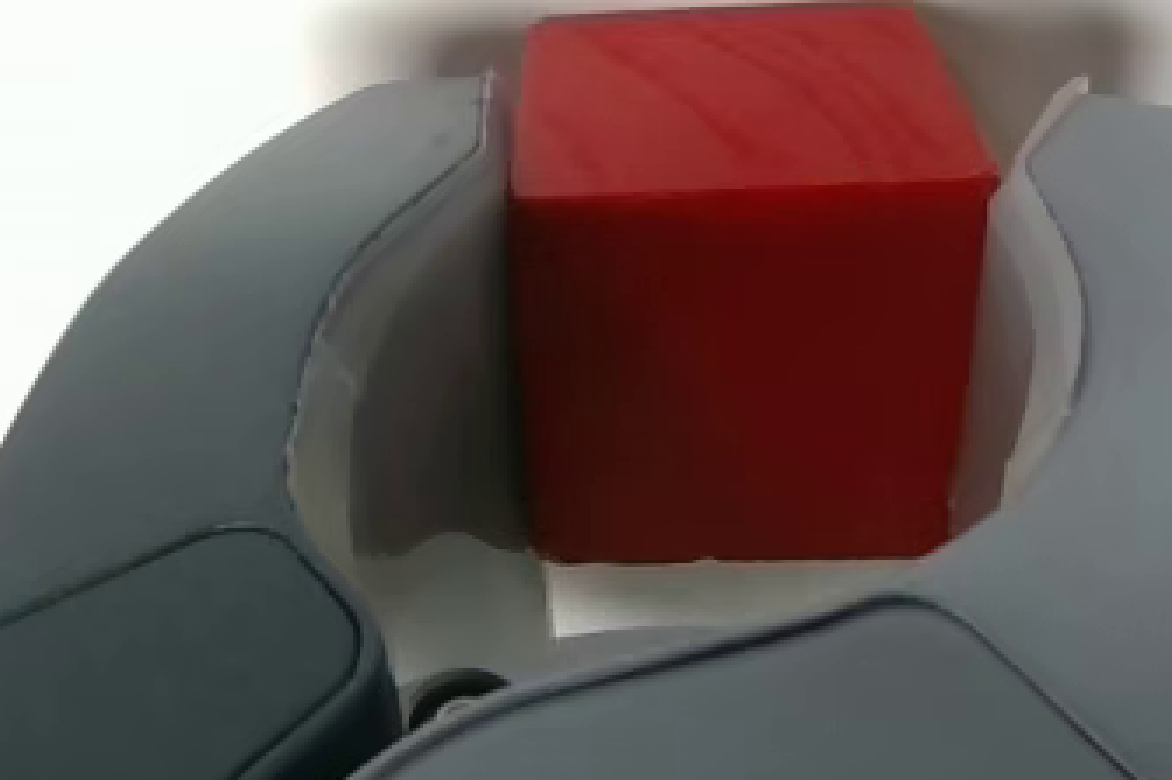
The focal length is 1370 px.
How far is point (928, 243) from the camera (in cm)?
11.1
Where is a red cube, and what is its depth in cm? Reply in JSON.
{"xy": [750, 190], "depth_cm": 11.0}
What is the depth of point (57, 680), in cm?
6.8
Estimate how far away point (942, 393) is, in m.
0.12
